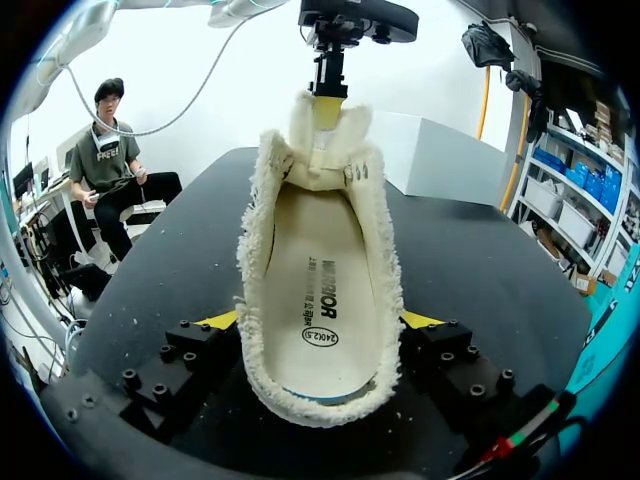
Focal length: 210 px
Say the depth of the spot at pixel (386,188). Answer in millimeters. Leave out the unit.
365

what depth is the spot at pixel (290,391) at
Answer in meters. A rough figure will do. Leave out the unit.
0.06

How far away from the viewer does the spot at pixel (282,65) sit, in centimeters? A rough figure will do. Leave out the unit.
98

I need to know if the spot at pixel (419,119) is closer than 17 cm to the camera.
No

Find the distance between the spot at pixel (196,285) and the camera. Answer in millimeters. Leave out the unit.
141

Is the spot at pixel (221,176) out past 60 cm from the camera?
No

